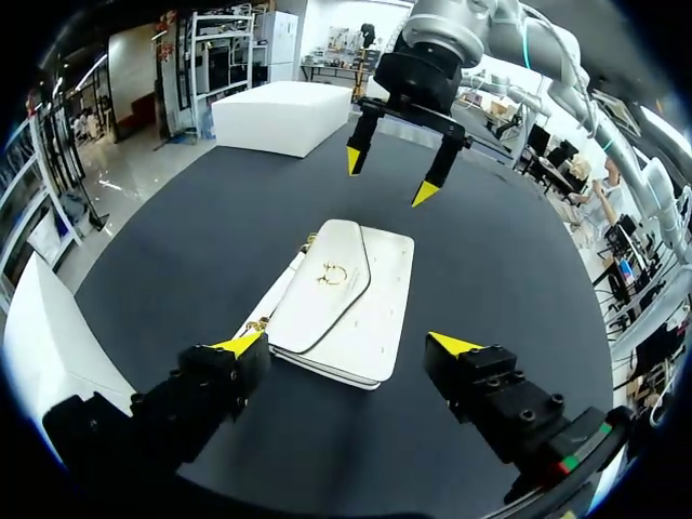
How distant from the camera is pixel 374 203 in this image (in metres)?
0.459

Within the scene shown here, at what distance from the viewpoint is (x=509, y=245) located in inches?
17.79

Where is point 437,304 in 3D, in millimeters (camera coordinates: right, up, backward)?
(140, -71, -325)

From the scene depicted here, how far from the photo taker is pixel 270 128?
0.497 metres

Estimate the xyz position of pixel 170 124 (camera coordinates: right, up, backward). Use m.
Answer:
(-2.700, 2.050, -2.284)

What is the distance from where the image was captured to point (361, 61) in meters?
3.635

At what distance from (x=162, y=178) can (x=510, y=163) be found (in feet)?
10.796

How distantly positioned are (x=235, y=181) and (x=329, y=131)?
1.134 ft

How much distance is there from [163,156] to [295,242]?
3510 millimetres

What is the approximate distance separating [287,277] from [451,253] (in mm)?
296

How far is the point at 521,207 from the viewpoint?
608mm

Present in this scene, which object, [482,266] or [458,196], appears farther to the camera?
[458,196]

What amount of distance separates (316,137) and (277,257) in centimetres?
39.4

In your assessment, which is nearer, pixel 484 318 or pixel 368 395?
pixel 368 395

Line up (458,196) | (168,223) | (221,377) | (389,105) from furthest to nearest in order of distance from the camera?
(458,196), (168,223), (389,105), (221,377)

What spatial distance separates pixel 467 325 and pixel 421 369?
10.9 cm

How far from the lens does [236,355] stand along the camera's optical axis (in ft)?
0.253

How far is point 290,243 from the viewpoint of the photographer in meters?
0.362

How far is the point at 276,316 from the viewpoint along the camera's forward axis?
9.10 inches

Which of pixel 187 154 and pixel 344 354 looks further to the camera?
pixel 187 154

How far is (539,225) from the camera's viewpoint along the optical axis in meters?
0.558

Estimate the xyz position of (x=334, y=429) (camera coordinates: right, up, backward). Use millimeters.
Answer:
(-12, -191, -202)

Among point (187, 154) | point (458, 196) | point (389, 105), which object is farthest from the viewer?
point (187, 154)
